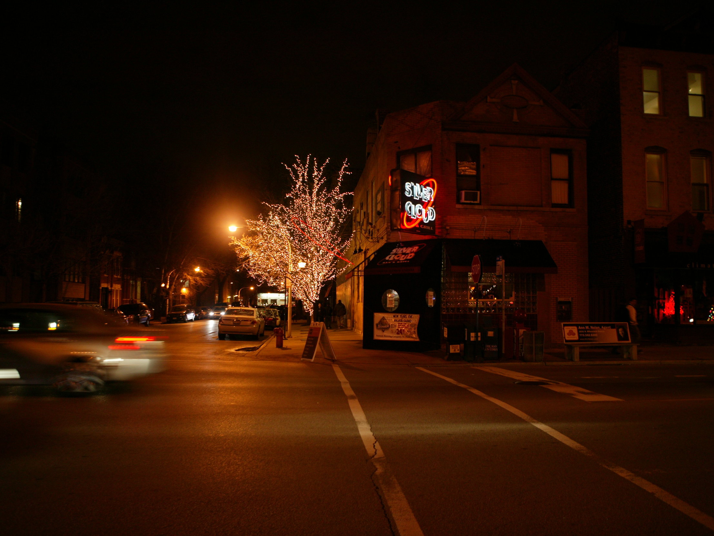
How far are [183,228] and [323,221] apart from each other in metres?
18.6

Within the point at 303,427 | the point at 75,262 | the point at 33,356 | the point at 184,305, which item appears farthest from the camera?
the point at 184,305

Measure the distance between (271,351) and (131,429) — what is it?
12.2 meters

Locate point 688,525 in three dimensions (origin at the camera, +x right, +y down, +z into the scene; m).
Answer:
(2.65, 2.06, 4.35)

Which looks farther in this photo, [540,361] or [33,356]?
[540,361]

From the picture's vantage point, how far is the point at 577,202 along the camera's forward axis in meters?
20.9

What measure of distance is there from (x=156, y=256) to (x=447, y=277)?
36.0 meters

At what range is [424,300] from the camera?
19411mm

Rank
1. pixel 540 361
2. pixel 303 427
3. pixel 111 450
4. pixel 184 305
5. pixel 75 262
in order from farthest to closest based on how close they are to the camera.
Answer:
pixel 184 305 > pixel 75 262 > pixel 540 361 > pixel 303 427 > pixel 111 450

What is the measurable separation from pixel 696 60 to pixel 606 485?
70.4 ft

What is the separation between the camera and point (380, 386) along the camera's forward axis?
11.6 metres

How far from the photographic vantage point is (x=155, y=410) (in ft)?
28.4

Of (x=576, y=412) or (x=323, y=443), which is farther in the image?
(x=576, y=412)

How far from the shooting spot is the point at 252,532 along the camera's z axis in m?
4.27

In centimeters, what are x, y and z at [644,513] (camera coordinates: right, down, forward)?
(243, 207, 461)

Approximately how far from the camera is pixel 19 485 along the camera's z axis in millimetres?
5212

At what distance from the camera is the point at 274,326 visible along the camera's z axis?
34.9m

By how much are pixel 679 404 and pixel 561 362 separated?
728 centimetres

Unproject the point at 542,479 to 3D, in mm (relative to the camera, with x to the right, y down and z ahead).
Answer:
(1866, 2122, 5514)

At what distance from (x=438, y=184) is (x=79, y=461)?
1609 cm

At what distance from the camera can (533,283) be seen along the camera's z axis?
2036 centimetres

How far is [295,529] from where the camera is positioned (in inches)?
170

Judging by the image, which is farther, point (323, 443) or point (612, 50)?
point (612, 50)
